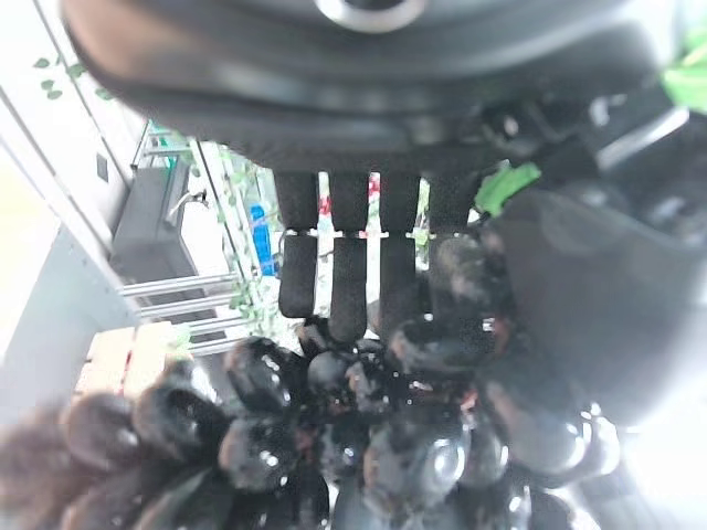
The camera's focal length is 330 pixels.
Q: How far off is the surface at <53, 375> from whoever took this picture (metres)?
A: 0.555 metres.
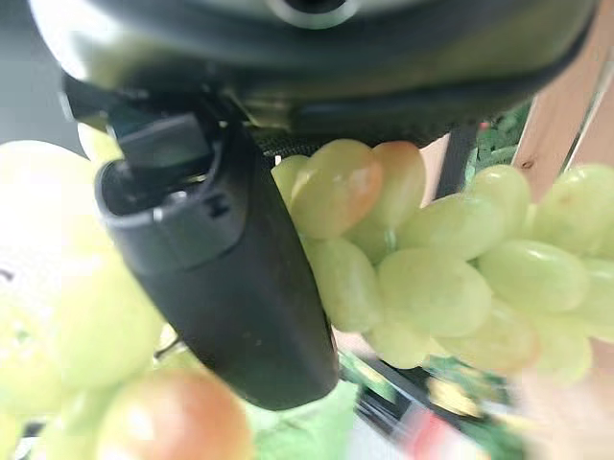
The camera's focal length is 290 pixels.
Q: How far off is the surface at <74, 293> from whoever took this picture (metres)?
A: 0.061 metres.
